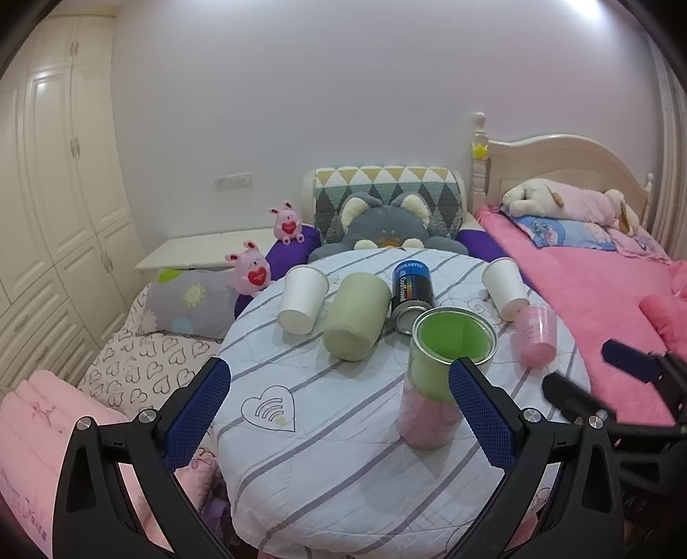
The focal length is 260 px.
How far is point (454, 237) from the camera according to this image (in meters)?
1.048

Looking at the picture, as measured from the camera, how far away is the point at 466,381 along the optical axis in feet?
0.298

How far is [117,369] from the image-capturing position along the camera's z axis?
80.5 centimetres

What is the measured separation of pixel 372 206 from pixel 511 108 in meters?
0.921

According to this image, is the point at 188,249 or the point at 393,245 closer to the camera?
the point at 393,245

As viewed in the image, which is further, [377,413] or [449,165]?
[449,165]

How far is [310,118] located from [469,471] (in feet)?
4.397

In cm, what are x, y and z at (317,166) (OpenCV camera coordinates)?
(-9.7, -57.3, 121.7)

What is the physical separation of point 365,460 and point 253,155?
1378 mm

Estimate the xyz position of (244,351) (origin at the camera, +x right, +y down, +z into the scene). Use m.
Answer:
(-0.129, 0.095, 0.343)

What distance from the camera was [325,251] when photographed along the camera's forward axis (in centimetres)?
99.7

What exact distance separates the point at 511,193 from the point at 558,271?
1.710 feet

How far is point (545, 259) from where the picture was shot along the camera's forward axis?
743mm

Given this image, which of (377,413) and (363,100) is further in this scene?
(363,100)

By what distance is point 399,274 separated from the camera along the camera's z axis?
1.273ft

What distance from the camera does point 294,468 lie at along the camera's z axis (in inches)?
8.13

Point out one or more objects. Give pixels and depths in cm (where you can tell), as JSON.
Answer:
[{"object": "round cloth-covered table", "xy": [344, 452], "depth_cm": 22.0}, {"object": "small pink cup", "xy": [537, 336], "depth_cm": 25.2}, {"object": "pale green cup", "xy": [357, 320], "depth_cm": 30.4}, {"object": "wardrobe", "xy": [56, 194]}, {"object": "pink blanket", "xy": [601, 293]}]

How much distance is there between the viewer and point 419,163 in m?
1.141
